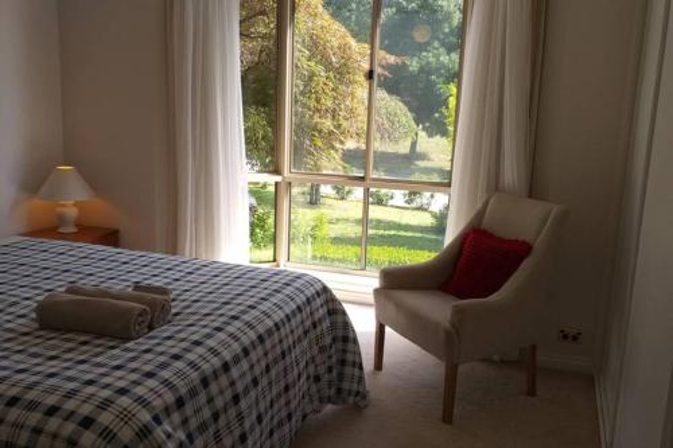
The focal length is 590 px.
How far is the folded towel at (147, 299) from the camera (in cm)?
196.1
